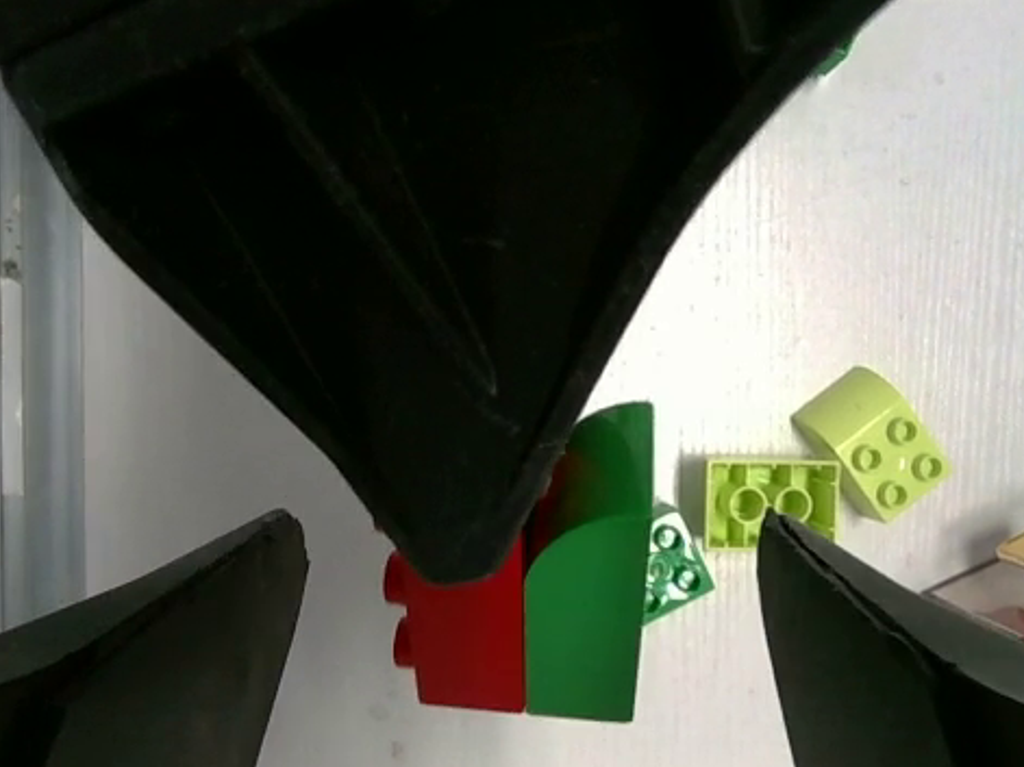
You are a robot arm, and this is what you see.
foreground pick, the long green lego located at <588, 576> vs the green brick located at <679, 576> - the long green lego
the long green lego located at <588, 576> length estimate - 5 centimetres
